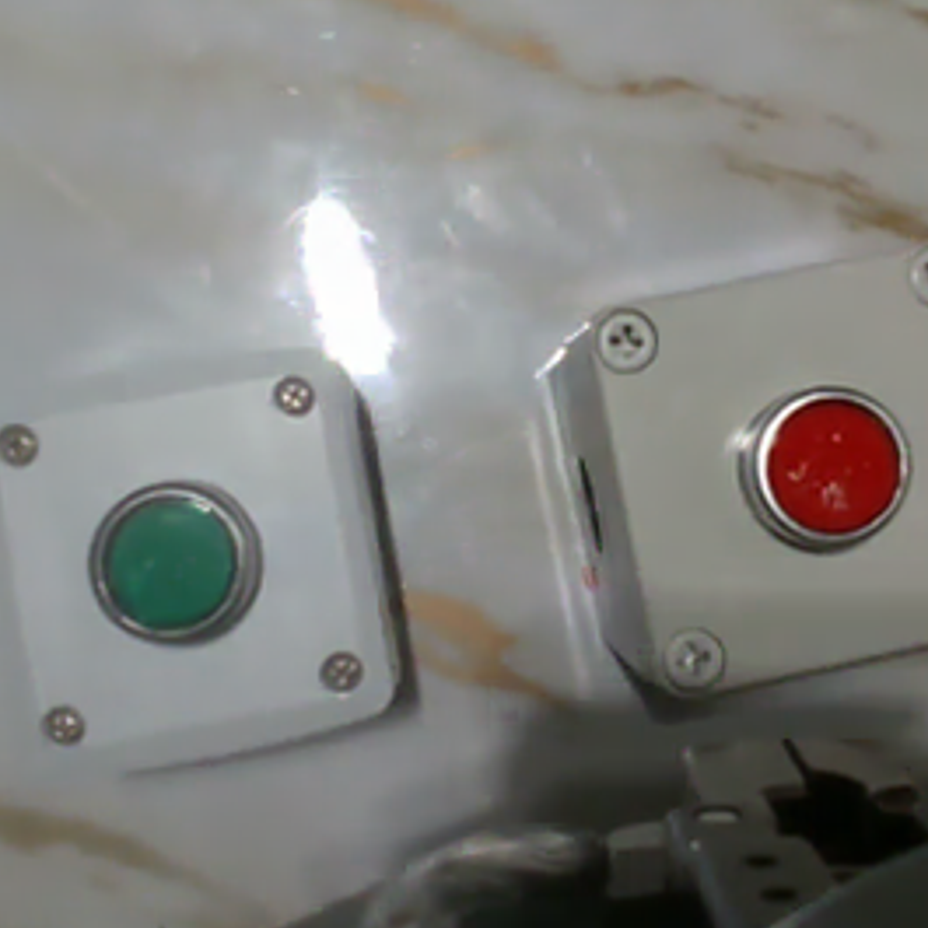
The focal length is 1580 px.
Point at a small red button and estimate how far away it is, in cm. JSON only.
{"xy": [828, 453], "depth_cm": 28.0}
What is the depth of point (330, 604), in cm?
29.8
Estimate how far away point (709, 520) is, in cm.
29.0
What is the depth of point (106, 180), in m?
0.371
